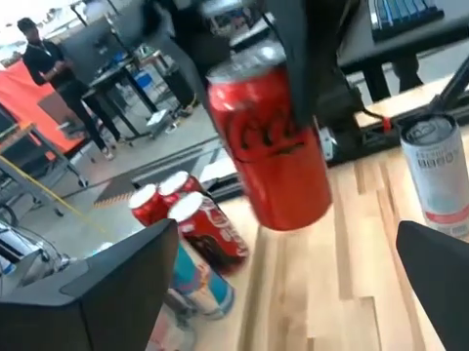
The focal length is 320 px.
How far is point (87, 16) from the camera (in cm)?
460.8
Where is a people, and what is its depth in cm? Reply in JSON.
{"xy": [49, 67], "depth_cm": 357.1}
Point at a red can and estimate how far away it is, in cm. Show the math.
Pixel: (208, 230)
Opposite edges: (180, 198), (239, 266)
Size in the image = √((239 - 180)² + (266 - 198)²) = 90 px
Physical size ≈ 13.0 cm
Distance from the camera = focal length · physical size / size in the image = 320 · 13.0 / 90 = 46.2 cm
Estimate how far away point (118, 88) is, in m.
4.519
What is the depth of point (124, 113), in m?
4.521
